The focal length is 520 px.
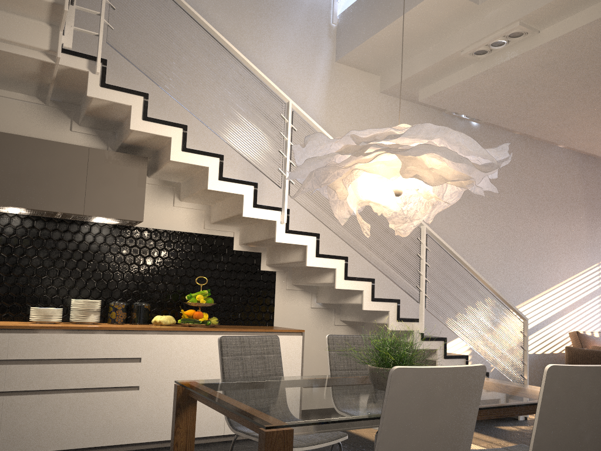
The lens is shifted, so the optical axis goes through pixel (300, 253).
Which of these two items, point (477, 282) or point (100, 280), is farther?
point (477, 282)

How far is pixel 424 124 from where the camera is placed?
7.00 feet

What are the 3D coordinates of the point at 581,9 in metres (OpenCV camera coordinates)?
(2.26, -1.96, 4.16)

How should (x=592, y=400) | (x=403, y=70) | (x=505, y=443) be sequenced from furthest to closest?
1. (x=403, y=70)
2. (x=505, y=443)
3. (x=592, y=400)

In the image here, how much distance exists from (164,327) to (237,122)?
5.50 feet

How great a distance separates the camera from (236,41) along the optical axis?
5067mm

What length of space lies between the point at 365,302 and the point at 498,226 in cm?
312

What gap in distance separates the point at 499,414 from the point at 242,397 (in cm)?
110

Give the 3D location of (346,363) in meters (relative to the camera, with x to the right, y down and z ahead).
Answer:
(0.30, 0.71, 3.38)

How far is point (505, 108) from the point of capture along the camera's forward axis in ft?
19.4

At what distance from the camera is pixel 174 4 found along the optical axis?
3781mm

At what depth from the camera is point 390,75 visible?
5.78 meters

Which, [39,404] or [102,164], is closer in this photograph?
[39,404]

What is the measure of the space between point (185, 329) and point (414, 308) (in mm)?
2942

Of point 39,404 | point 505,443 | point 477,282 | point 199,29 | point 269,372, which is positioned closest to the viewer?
point 269,372

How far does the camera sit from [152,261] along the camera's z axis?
14.8 feet

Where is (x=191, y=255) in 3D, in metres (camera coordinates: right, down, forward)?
(-0.99, 0.01, 4.68)

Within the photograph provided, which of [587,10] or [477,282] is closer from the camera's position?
[587,10]

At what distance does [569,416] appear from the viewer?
1.98m

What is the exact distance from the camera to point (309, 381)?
2630mm

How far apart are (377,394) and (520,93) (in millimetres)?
4397

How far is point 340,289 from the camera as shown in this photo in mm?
4931

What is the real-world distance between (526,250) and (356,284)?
3629 millimetres
